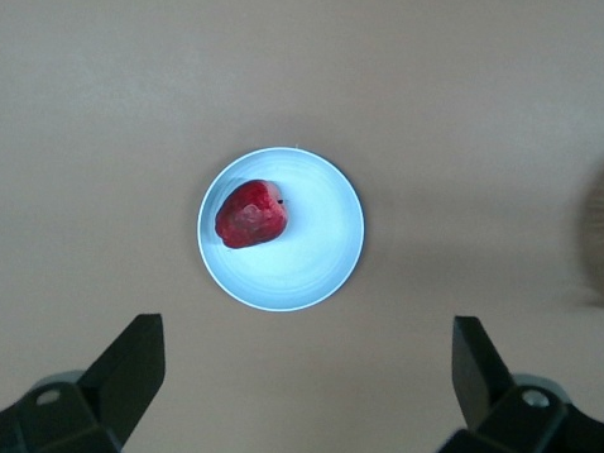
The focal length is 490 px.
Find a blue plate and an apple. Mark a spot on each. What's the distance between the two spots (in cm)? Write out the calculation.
Blue plate: pixel (310, 257), depth ≈ 60.4 cm
Apple: pixel (252, 213), depth ≈ 53.4 cm
Difference in the image plane ≈ 8.6 cm
Depth difference = 60.4 − 53.4 = 7.0 cm
Distance = √(difference in the image plane² + depth difference²) = √(8.6² + 7.0²) = 11.1 cm
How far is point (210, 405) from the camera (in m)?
0.611
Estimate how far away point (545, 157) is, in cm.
63.4
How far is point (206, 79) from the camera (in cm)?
59.7
